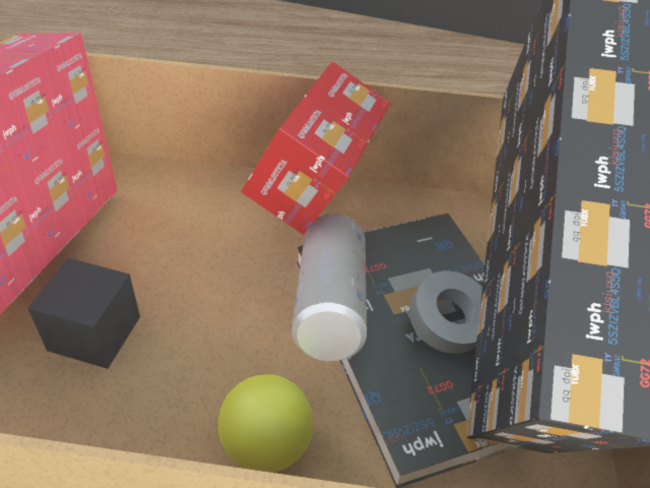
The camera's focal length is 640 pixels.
farther of the box near (316, 148) and the ball near (265, 423): The box
farther of point (34, 66) and point (474, 47): Point (474, 47)
farther of the cube near (85, 312) and point (441, 106): Point (441, 106)
farther of point (103, 456) and the can near (331, 290): The can near (331, 290)
